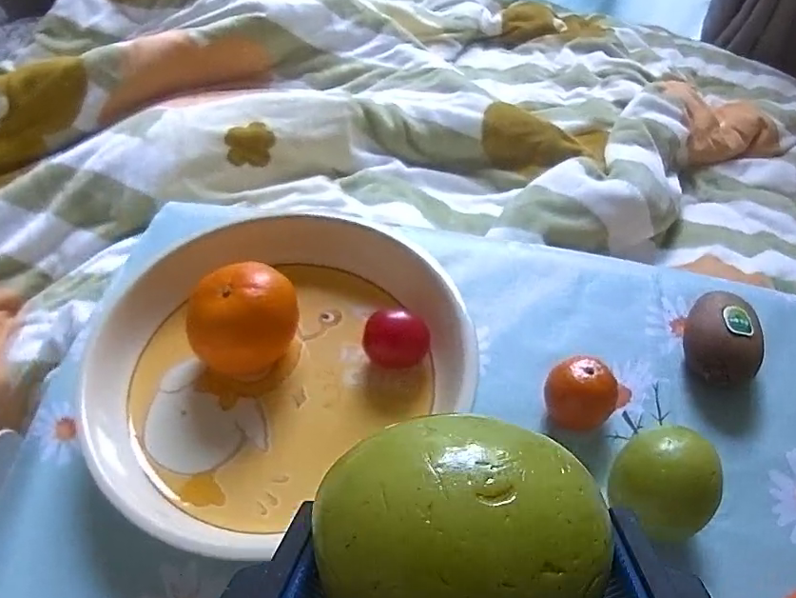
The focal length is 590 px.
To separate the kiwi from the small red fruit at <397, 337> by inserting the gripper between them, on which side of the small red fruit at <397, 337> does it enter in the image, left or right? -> right
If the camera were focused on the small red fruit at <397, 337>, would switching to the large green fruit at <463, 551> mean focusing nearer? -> yes
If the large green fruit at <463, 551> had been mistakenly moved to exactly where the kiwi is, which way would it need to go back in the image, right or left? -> left
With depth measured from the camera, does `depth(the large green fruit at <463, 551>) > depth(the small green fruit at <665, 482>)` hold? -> no
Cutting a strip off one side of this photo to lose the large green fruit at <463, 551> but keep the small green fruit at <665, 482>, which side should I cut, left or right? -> left
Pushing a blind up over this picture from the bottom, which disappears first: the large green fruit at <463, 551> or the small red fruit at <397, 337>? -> the large green fruit
